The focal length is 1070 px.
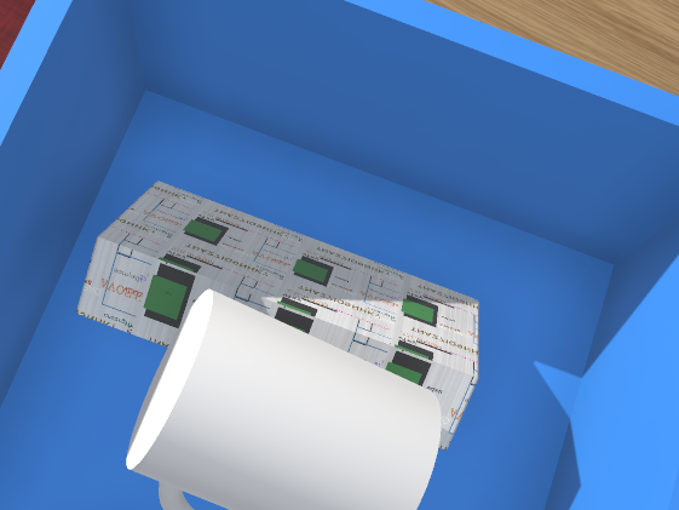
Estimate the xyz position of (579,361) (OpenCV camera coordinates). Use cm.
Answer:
(12.8, 5.7, 57.1)

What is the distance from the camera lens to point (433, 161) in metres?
0.54

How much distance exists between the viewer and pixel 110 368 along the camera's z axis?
0.55m

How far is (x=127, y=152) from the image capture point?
57.8 cm

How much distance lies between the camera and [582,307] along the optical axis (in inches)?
22.82

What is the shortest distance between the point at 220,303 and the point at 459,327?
145 mm

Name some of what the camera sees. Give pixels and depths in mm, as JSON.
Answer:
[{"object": "box", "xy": [283, 285], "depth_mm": 485}, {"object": "mug", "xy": [282, 435], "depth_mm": 393}]

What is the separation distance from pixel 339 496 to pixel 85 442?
0.18 metres

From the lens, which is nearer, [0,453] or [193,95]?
[0,453]

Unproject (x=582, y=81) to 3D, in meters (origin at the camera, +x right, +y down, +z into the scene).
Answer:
(0.098, -0.070, 0.429)

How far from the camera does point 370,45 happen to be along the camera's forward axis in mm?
455

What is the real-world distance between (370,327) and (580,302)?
157mm

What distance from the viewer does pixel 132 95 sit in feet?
1.85

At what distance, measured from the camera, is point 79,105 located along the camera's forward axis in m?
0.48

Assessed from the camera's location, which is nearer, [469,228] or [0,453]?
[0,453]

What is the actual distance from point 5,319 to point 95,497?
0.10 metres

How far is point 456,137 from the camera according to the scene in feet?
1.67
